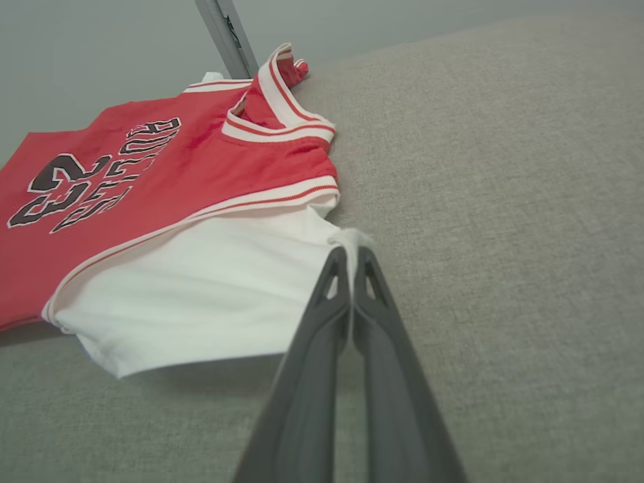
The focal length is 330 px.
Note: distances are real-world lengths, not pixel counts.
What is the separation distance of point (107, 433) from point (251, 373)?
0.069 metres

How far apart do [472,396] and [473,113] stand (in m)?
0.185

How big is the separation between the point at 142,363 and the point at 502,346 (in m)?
0.146

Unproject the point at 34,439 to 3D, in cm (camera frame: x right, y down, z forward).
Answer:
(-13.4, 9.2, 15.8)

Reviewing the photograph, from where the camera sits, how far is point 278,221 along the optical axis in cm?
17.7

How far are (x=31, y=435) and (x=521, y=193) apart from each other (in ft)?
0.874

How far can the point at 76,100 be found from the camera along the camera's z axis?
0.743 meters

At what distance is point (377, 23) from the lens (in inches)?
23.89

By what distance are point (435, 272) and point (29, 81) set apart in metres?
0.946

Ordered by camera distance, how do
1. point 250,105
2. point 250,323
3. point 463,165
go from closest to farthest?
1. point 250,323
2. point 463,165
3. point 250,105

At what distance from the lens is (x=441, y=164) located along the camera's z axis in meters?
0.189

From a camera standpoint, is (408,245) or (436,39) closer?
(408,245)

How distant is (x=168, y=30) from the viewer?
2.098ft

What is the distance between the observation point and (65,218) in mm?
253

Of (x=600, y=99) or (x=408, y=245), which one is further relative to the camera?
(x=600, y=99)

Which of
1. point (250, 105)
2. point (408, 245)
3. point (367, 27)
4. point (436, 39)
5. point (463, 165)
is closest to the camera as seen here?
point (408, 245)

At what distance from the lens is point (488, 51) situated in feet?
0.924

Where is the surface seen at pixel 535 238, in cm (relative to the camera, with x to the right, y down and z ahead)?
(9.9, -0.1, 14.2)

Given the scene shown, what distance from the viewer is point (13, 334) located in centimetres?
20.6

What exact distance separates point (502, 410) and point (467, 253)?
67 mm

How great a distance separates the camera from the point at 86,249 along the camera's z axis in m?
0.208

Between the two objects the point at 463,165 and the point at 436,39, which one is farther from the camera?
the point at 436,39

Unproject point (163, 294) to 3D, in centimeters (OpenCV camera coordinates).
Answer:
(-7.2, 2.4, 15.6)
